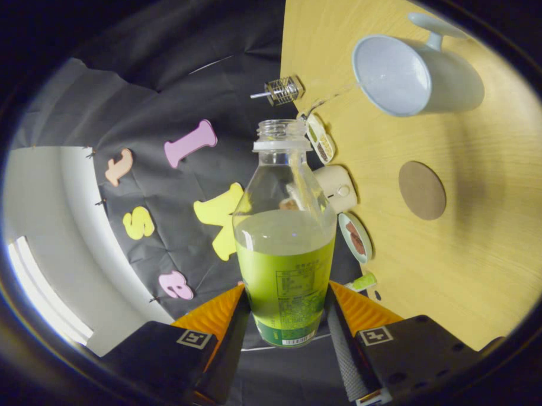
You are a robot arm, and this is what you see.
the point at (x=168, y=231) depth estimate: 90.9 centimeters
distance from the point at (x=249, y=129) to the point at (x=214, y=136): 16.6 centimeters
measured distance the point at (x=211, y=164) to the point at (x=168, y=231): 47.5 centimeters
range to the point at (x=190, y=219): 88.9 centimeters
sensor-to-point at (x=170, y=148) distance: 82.2 centimeters
